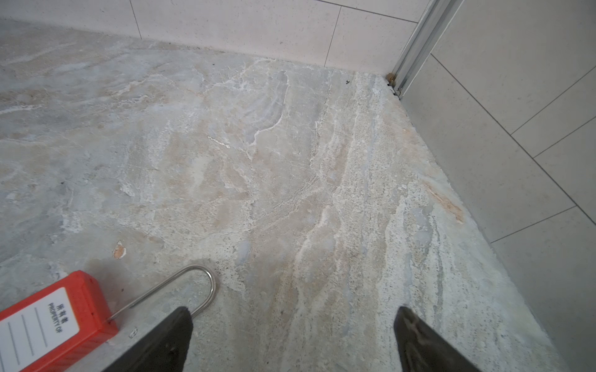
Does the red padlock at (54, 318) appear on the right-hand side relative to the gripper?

Nope

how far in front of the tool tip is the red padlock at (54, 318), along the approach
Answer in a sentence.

The approach-axis offset between the TCP and the red padlock at (54, 318) is 15 mm.

